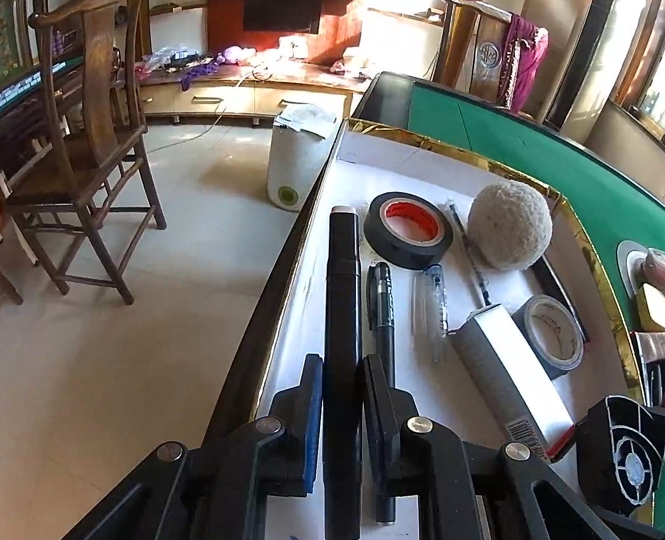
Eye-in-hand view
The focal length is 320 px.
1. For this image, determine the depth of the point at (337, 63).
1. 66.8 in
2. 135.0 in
1.
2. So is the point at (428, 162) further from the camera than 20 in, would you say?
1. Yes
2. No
2.
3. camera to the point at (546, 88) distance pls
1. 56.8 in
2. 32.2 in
1.
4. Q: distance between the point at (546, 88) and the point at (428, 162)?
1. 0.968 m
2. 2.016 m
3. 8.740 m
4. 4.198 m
2.
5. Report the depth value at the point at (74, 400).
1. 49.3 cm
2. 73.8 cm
2.
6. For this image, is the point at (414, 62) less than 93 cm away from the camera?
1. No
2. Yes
1.
